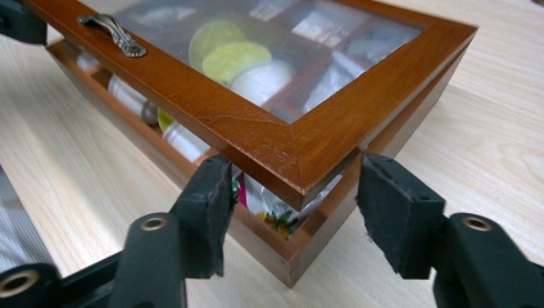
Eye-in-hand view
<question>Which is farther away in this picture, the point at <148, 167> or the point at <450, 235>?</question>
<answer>point at <148, 167></answer>
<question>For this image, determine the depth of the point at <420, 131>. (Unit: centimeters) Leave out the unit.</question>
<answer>20.6</answer>
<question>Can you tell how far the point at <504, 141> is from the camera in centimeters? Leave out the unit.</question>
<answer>19.6</answer>
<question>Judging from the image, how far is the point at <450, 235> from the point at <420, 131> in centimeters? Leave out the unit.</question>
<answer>16.4</answer>
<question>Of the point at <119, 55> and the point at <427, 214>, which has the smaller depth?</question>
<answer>point at <427, 214></answer>
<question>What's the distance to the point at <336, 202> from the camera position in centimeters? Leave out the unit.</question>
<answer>10.7</answer>
